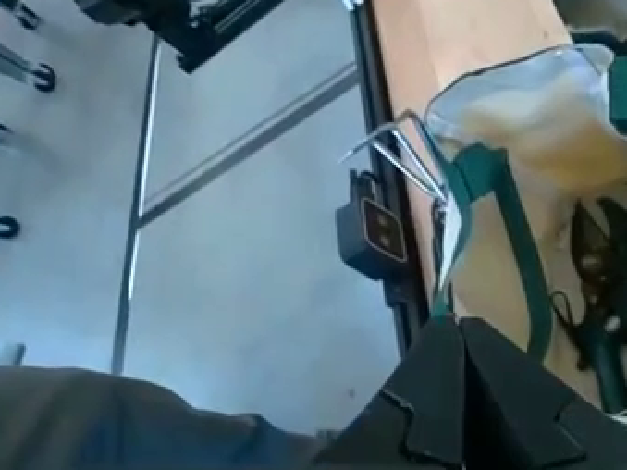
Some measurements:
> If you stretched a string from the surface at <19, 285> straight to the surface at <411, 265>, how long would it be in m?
Measured in 3D, the distance from the surface at <19, 285> to the surface at <411, 265> is 3.07 m.
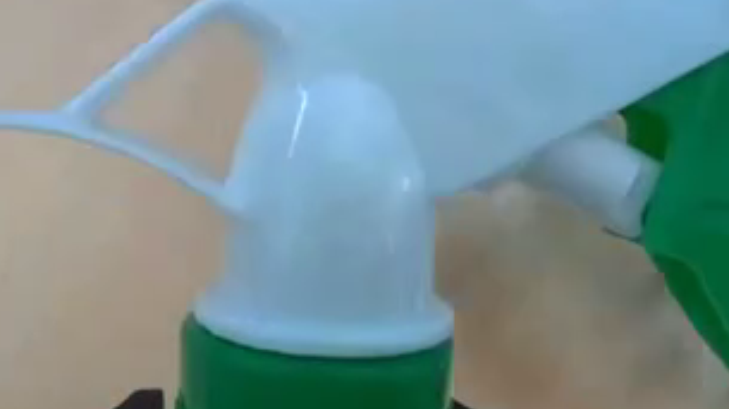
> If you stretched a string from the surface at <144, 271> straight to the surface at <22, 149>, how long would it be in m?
Measured in 3D, the distance from the surface at <144, 271> to the surface at <22, 149> is 0.06 m.
